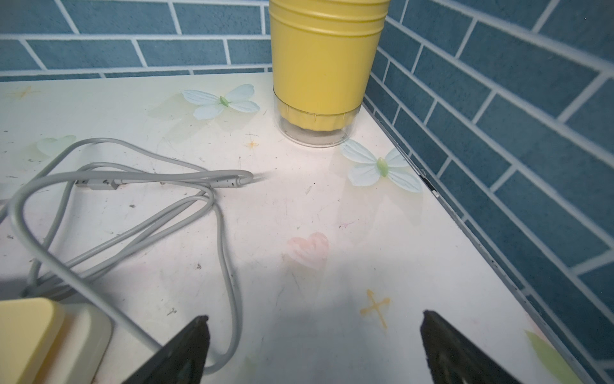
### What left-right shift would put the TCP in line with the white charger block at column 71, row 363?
11.9 cm left

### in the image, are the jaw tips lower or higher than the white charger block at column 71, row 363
higher

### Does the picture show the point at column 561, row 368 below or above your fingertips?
below

